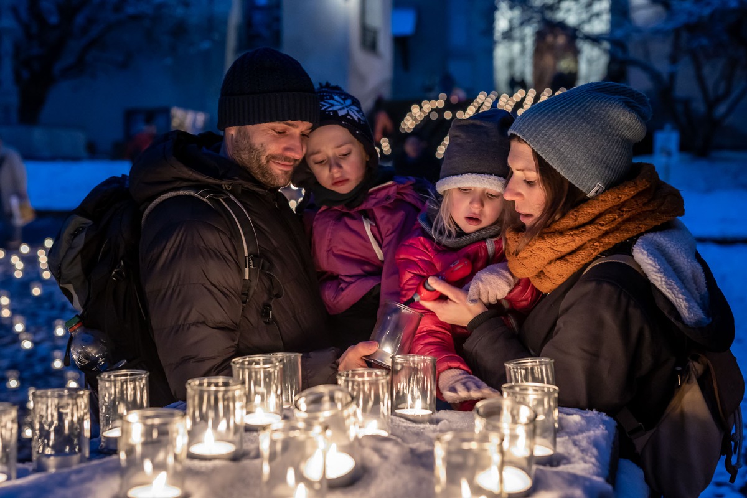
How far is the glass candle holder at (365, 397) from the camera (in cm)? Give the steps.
Edge pixels: (360, 368), (360, 436)
Physical size ≈ 17.9 cm
Size in the image = 436 − 368 = 68 px
Focal length ≈ 760 px
Distance from the camera = focal length × physical size ÷ size in the image = 760 × 17.9 ÷ 68 = 200.1 cm
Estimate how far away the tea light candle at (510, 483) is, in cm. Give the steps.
Edge pixels: (479, 472), (531, 487)
Physical size ≈ 11.4 cm
Size in the image = √((531 − 479)² + (487 − 472)²) = 54 px
Distance from the camera = focal length × physical size ÷ size in the image = 760 × 11.4 ÷ 54 = 160.4 cm
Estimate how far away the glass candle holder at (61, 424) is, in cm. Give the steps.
Edge pixels: (60, 388), (60, 469)
Physical size ≈ 19.5 cm
Size in the image = 469 − 388 = 81 px
Distance from the camera = focal length × physical size ÷ size in the image = 760 × 19.5 ÷ 81 = 183.0 cm
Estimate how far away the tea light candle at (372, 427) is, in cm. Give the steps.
Edge pixels: (358, 426), (390, 426)
Physical size ≈ 8.2 cm
Size in the image = 390 − 358 = 32 px
Distance from the camera = focal length × physical size ÷ size in the image = 760 × 8.2 ÷ 32 = 194.7 cm
